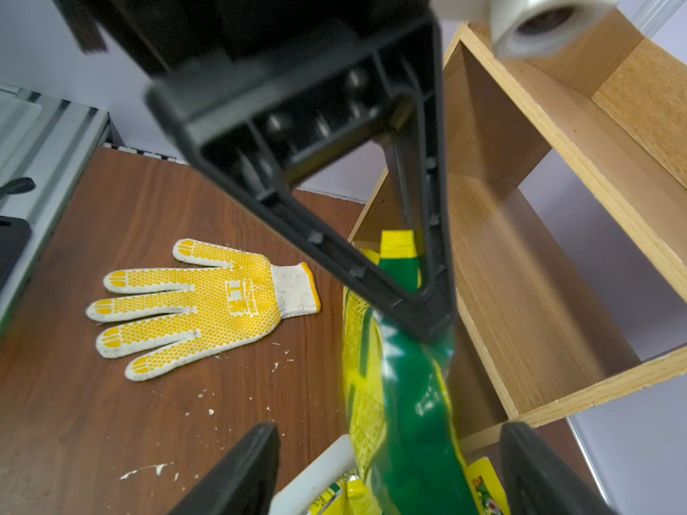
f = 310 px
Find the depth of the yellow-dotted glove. 391 millimetres
